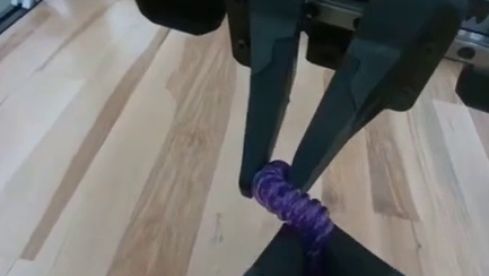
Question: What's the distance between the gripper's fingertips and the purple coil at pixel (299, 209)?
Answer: About 1.0 cm.

